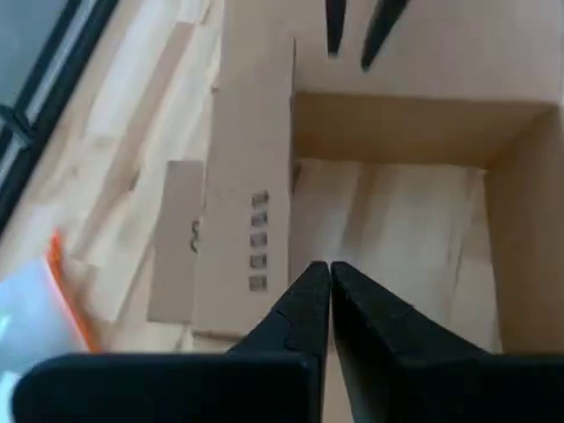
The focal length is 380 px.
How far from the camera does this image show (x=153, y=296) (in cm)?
44.2

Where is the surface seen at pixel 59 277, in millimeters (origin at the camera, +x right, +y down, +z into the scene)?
(-259, 77, 450)

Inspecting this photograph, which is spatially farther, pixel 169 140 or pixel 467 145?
pixel 169 140

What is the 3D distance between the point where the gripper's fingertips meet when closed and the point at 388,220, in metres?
0.34

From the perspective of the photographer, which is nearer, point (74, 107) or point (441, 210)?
point (441, 210)

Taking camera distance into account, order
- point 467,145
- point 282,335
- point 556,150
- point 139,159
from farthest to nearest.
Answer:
point 139,159 → point 467,145 → point 556,150 → point 282,335

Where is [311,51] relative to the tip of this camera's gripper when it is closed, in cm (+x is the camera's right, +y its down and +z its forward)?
(1.1, -15.5, 21.1)

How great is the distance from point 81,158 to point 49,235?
10.6 centimetres

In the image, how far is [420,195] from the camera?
0.43 metres

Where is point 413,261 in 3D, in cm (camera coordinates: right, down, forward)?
(14.5, 5.5, 41.5)

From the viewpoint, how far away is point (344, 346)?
8.7 cm

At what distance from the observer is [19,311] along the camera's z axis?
431mm

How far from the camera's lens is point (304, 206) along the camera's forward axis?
1.473ft

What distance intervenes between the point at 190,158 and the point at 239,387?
0.47 m

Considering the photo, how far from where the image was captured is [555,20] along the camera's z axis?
30.0 centimetres

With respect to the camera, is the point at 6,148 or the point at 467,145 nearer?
the point at 467,145

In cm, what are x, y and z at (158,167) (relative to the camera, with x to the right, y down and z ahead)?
(-15.6, -5.5, 48.6)

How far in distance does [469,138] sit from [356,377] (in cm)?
34.9

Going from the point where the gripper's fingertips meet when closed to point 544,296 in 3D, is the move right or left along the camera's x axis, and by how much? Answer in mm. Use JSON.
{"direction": "right", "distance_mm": 207}

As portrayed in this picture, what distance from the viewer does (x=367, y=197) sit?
442 mm

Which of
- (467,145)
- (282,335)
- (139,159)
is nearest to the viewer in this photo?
(282,335)

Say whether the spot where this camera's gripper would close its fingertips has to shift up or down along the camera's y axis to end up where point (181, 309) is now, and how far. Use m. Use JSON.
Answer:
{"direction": "down", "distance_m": 0.091}

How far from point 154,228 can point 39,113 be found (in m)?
0.23

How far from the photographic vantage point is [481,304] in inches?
15.52

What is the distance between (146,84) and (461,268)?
461 mm

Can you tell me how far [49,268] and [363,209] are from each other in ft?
1.21

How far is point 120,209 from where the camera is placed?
47.6cm
